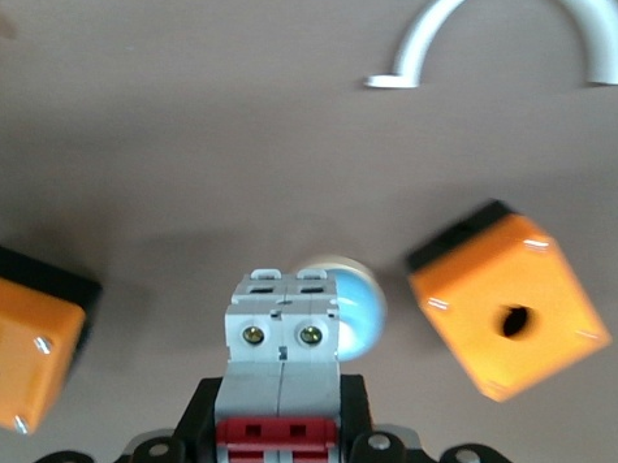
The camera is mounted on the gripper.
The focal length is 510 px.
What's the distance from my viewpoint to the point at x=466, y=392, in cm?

About 36.2 cm.

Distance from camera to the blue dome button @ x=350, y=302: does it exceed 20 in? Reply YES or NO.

NO.

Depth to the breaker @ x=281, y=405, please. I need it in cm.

About 13.6 cm.

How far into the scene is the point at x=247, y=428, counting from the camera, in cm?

About 13.4 cm.

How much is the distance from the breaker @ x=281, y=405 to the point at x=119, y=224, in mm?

About 218 mm.

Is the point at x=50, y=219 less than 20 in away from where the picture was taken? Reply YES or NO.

YES.

